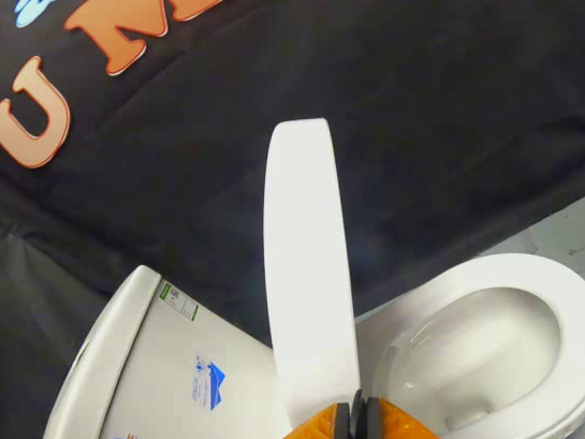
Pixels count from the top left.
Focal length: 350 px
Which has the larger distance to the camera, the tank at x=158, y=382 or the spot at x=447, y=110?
Probably the spot at x=447, y=110.
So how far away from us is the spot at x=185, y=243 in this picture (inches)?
Roughly 42.5 in.
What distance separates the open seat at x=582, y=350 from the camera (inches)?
The open seat at x=582, y=350 sits about 9.7 in away.
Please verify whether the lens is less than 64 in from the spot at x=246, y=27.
yes
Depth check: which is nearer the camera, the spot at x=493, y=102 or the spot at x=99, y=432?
I'd say the spot at x=99, y=432.
